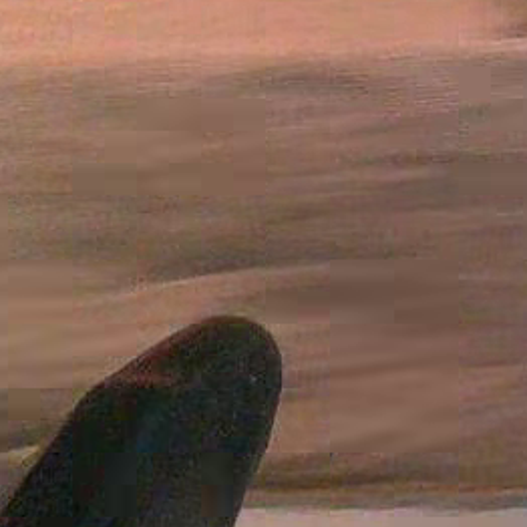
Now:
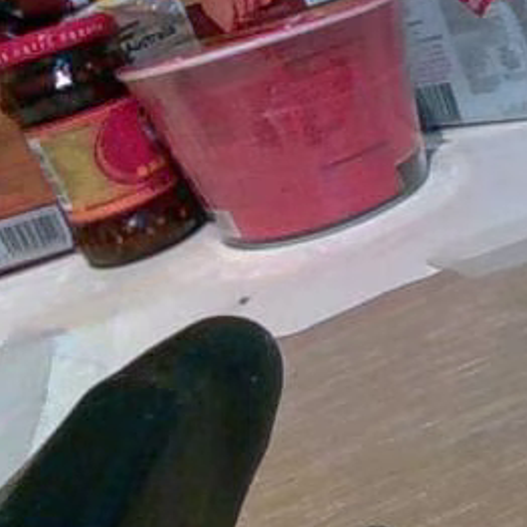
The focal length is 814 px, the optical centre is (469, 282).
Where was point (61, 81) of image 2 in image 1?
out of view
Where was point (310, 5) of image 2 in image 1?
out of view
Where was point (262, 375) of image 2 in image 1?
on the gripper
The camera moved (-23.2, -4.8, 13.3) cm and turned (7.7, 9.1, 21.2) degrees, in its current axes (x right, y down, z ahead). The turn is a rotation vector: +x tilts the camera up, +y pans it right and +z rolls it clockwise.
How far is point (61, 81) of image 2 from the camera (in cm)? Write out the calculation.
Match in image 1: out of view, so can't triangulate
Depth ~ 35.4 cm
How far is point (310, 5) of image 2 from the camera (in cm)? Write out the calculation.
Match in image 1: out of view, so can't triangulate
Depth ~ 31.6 cm
